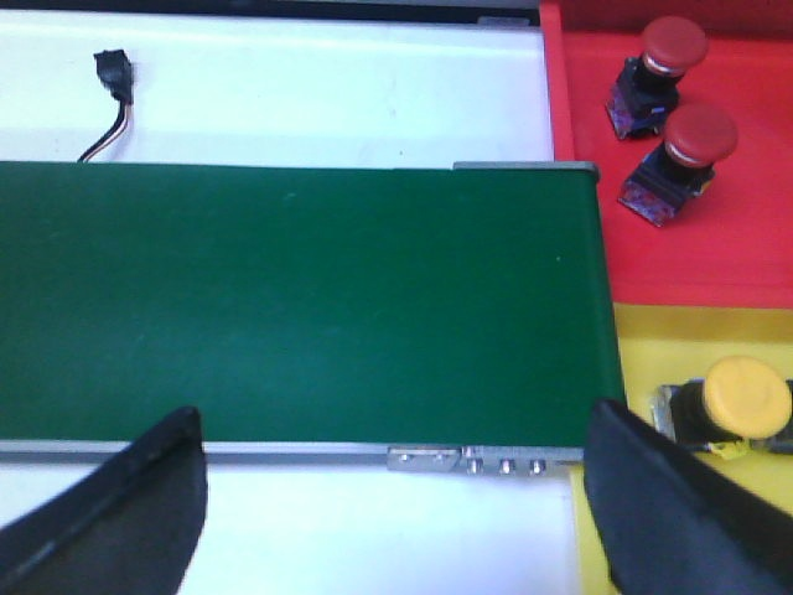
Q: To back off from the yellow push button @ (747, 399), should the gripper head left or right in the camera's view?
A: Left.
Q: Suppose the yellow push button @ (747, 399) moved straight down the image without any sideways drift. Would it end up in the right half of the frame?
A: Yes.
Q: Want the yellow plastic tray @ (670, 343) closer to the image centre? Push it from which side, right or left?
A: Right.
